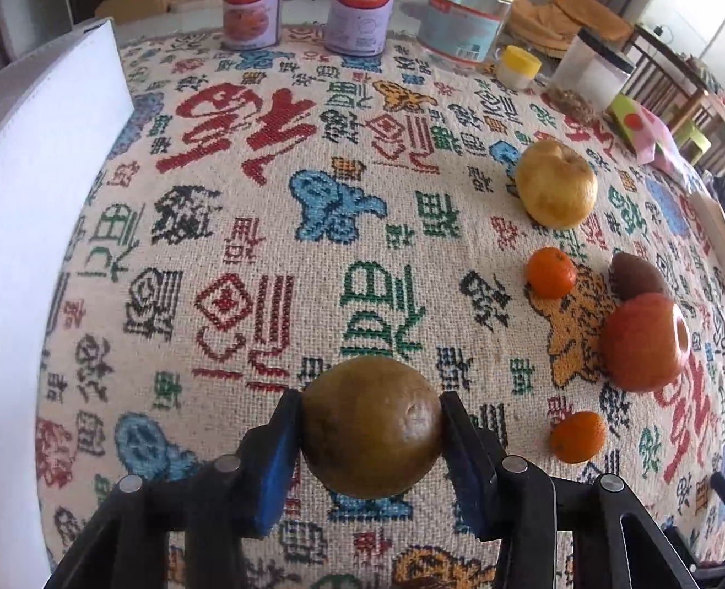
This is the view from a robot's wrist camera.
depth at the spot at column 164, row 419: 136 mm.
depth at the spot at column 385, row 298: 181 mm.
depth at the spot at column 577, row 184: 185 mm.
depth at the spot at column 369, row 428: 87 mm.
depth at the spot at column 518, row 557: 42 mm.
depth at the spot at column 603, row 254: 229 mm.
